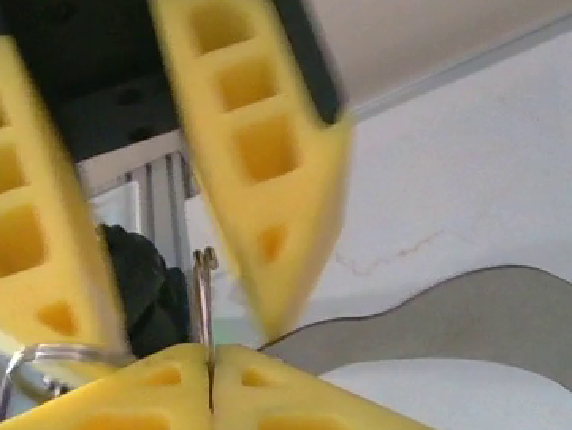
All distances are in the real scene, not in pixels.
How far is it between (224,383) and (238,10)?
66 mm

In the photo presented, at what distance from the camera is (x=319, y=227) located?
0.341 feet

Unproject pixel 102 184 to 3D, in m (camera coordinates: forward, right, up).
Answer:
(0.809, -0.245, 0.039)

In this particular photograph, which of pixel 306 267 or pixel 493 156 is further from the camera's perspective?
pixel 493 156

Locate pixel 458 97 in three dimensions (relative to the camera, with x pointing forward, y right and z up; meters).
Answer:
(0.680, 0.182, 0.126)

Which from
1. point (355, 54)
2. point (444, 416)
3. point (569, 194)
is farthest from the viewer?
point (355, 54)

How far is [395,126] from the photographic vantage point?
68.6 centimetres

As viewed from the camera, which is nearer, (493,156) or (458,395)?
(458,395)

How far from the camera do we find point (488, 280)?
51.3 cm

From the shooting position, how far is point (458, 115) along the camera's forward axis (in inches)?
26.04

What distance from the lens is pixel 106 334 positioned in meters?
0.096

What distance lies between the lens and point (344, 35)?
75.0 centimetres

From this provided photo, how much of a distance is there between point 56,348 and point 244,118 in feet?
0.155

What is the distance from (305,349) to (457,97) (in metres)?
0.327

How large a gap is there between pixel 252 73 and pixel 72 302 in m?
0.050

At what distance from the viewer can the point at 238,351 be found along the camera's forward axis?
0.089m

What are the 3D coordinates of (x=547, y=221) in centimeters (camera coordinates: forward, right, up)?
(53.4, 20.9, -0.4)

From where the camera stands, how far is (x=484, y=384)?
458mm

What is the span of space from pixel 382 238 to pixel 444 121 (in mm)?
163

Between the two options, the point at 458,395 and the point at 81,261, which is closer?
the point at 81,261

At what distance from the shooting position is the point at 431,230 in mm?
567

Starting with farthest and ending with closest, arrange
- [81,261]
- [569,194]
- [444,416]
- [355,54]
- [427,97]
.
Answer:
[355,54] > [427,97] > [569,194] > [444,416] > [81,261]

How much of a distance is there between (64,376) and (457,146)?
58.1 cm
